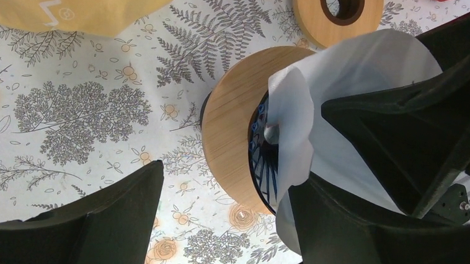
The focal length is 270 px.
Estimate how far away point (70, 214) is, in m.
0.074
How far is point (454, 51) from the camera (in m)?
0.148
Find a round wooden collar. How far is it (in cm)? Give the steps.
Location: (238, 111)
Opposite edges: (228, 195), (268, 48)
Size in pixels = √((268 − 228)² + (195 − 48)²) = 152 px
Real size ≈ 10.2 cm
Distance from the camera = focal length × real size ÷ size in pixels = 270 × 10.2 ÷ 152 = 18.1 cm
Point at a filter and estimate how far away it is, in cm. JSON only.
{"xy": [337, 92], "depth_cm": 14.0}
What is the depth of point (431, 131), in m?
0.106
